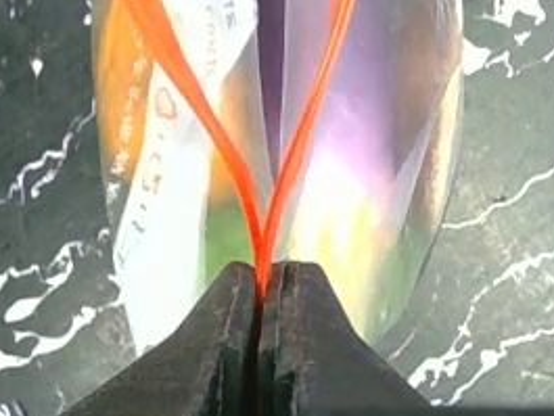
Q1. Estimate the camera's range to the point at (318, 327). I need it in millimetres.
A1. 113 mm

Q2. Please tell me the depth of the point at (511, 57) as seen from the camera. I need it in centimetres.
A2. 36.5 cm

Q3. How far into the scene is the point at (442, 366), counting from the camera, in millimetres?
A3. 362 mm

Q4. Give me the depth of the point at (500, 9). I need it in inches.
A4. 14.4 in

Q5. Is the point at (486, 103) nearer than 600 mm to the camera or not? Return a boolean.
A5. True

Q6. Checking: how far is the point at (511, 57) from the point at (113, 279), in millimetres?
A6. 185 mm

